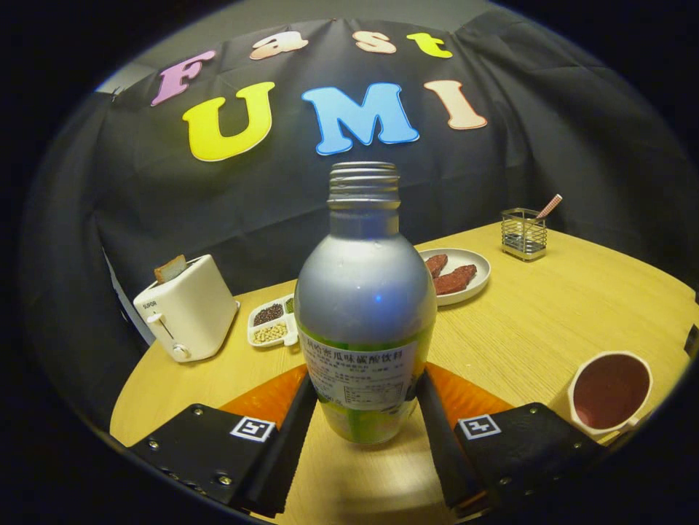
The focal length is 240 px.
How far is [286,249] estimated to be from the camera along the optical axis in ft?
2.22

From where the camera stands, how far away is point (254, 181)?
603 mm

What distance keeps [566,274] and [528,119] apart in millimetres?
802

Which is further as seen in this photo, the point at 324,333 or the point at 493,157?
the point at 493,157

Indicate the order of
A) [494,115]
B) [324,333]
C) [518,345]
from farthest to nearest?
[494,115], [518,345], [324,333]

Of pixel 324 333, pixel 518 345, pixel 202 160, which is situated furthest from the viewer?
pixel 202 160

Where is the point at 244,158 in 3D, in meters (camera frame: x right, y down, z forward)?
(-0.315, -0.348, 0.575)

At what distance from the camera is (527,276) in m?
0.38

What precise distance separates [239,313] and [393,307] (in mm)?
524

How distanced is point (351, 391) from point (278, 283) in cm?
65.0

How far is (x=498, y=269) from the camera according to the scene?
1.429ft

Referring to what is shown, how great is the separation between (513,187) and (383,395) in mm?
1008

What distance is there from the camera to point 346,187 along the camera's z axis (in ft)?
0.27

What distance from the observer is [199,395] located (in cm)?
23.5

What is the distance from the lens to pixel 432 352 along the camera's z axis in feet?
0.87

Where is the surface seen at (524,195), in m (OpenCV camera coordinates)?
(0.739, -0.335, 0.755)

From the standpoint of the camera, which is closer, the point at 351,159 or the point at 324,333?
the point at 324,333

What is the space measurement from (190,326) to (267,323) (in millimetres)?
152

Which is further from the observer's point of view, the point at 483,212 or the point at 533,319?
the point at 483,212

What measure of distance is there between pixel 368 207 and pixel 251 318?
0.44 m

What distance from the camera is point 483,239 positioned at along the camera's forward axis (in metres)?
0.64

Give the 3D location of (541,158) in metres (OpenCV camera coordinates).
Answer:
(0.781, -0.507, 0.622)

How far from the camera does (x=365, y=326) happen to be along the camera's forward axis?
0.08 m
